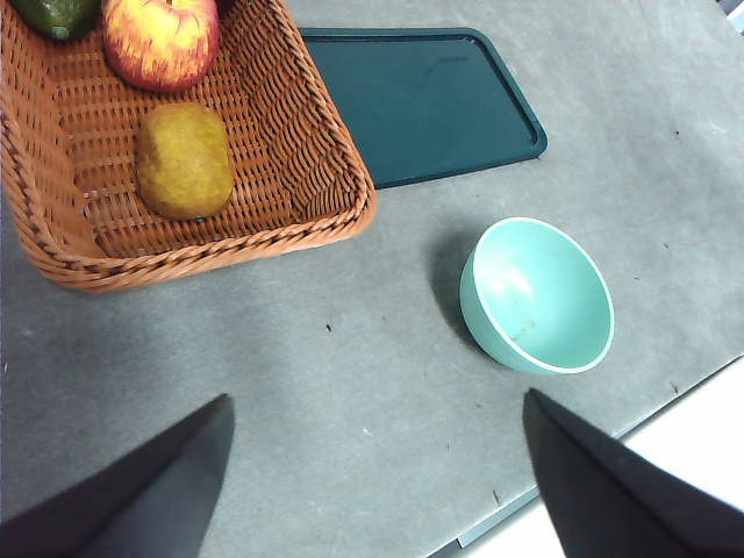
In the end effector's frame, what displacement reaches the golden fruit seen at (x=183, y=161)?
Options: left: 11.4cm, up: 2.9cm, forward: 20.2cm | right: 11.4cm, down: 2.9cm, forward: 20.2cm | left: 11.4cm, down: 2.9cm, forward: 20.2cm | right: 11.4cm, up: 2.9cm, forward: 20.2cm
left: 11.4cm, up: 2.9cm, forward: 20.2cm
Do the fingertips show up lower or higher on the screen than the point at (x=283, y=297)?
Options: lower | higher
lower
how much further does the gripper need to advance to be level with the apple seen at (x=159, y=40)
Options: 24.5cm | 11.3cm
24.5cm
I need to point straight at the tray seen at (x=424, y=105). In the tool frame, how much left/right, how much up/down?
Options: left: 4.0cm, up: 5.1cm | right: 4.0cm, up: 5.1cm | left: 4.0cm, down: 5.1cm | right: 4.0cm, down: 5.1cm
right: 4.0cm, up: 5.1cm
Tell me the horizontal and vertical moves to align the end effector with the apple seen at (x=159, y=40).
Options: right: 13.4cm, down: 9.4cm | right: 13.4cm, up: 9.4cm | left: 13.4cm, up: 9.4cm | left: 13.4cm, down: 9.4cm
left: 13.4cm, up: 9.4cm
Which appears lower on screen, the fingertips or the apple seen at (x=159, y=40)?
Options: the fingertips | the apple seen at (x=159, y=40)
the fingertips
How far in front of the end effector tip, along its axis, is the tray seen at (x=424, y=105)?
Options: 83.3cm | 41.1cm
41.1cm
